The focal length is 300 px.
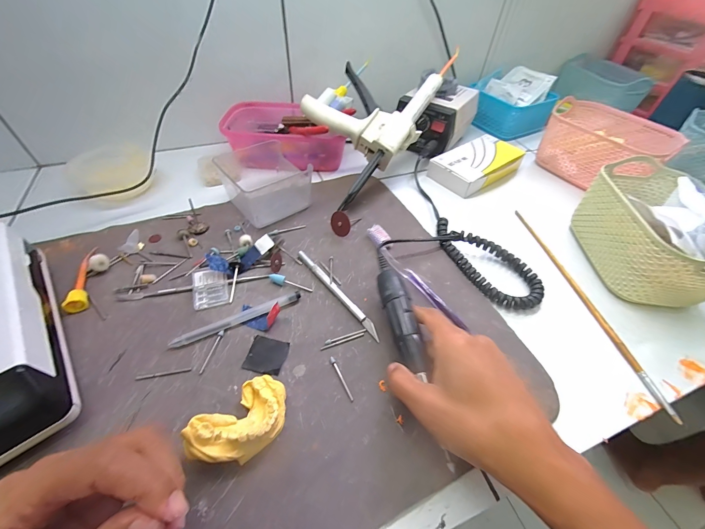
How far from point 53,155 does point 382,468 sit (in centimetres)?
62.9

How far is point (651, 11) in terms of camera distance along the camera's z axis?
0.616 metres

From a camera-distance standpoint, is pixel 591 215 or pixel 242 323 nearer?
pixel 242 323

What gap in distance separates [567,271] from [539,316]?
0.081 meters

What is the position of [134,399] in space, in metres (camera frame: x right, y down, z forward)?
(-0.178, 0.110, 0.245)

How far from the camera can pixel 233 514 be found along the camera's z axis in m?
0.203

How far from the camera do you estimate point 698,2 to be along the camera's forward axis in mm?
561

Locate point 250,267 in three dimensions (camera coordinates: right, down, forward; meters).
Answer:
(-0.115, 0.003, 0.339)

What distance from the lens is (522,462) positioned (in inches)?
6.83

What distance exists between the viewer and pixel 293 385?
0.260 meters

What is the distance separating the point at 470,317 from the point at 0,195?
28.53 inches

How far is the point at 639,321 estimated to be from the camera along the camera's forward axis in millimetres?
321

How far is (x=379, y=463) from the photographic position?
227 millimetres

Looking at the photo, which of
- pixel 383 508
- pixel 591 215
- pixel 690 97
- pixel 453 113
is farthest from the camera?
pixel 690 97

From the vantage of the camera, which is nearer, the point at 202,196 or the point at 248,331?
the point at 248,331

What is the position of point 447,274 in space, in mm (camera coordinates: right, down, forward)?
(111, 12, 351)

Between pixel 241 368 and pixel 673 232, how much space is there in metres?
0.447

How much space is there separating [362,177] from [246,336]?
0.242 meters

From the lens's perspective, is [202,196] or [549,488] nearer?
[549,488]

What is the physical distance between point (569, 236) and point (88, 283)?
576mm

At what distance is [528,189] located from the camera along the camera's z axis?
1.562ft

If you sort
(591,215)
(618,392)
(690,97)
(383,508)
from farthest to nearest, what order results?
(690,97), (591,215), (618,392), (383,508)

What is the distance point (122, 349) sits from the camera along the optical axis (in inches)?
10.68
